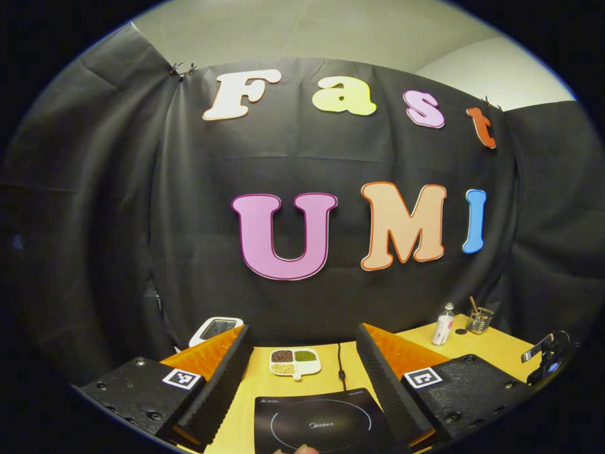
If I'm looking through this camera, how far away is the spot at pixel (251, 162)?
Roughly 606 millimetres
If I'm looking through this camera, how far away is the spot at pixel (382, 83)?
Roughly 607 millimetres
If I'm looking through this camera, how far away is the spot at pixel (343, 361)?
Roughly 525 millimetres
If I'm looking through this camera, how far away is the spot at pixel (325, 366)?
Roughly 507 millimetres
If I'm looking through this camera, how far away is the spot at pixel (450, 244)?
Roughly 644 millimetres
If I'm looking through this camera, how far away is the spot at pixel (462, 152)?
Roughly 613 millimetres
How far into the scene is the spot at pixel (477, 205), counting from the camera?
Roughly 631 millimetres
